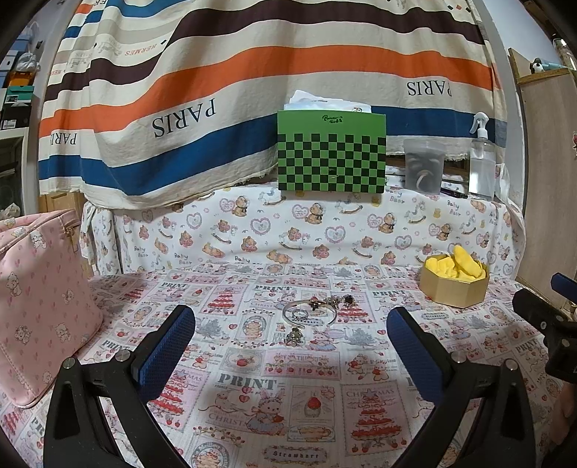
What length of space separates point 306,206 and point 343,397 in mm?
300

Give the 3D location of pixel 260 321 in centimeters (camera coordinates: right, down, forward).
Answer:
(-3.4, 10.4, 25.5)

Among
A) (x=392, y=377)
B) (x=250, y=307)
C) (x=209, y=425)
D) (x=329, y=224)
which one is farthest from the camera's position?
(x=329, y=224)

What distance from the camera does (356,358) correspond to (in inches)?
7.61

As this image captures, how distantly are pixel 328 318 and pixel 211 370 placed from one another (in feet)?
0.497

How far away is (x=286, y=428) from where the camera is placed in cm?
12.4

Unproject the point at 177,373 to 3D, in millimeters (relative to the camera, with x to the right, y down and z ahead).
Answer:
(-108, 135, 170)

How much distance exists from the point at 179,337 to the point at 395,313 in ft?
0.327

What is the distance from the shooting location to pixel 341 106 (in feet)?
1.117

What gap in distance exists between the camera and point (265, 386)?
0.166 meters

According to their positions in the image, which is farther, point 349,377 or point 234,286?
point 234,286

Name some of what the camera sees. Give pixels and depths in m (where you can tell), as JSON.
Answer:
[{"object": "little metal charm", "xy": [294, 336], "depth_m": 0.230}, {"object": "thin silver bangle", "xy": [309, 314]}, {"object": "pink bag", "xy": [35, 290]}]

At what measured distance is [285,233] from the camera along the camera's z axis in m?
0.402

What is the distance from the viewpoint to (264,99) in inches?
14.22

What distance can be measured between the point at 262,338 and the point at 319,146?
0.283 m

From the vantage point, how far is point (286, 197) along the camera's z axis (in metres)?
0.387

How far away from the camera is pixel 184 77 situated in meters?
0.298

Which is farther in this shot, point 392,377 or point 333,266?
point 333,266
